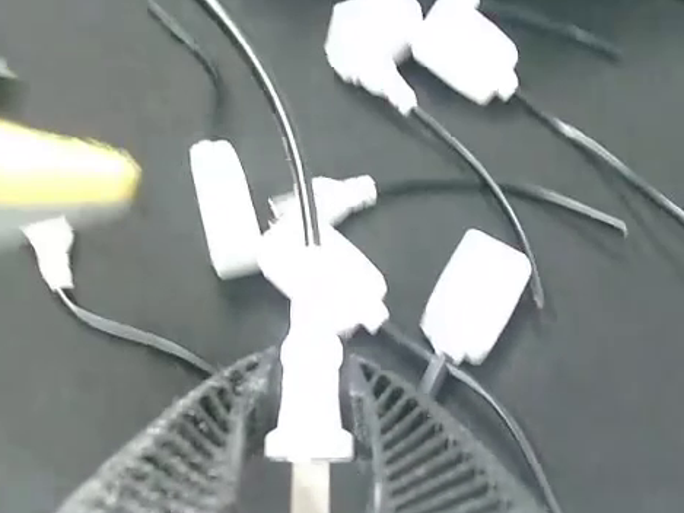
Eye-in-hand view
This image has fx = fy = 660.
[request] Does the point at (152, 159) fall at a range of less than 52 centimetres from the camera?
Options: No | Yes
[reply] Yes
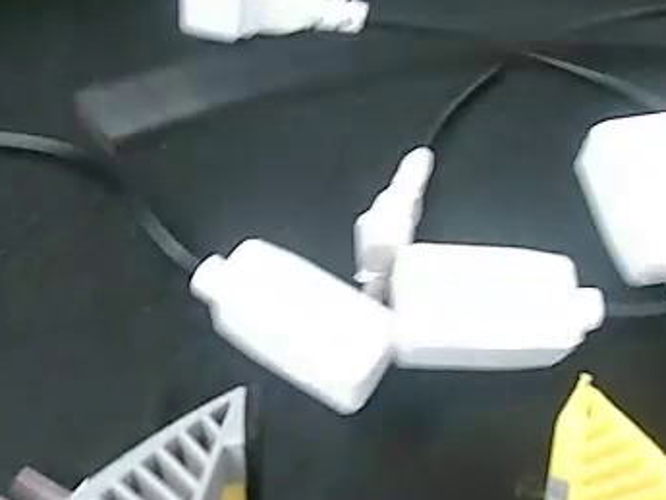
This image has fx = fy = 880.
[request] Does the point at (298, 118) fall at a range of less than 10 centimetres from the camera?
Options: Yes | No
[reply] No
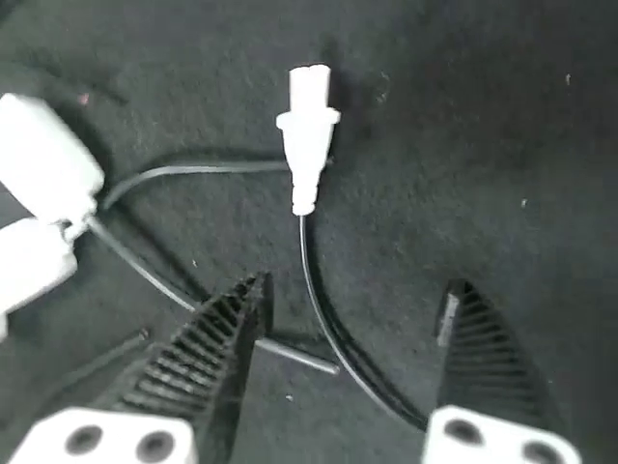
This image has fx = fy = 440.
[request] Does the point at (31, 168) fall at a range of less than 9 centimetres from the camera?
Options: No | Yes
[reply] No
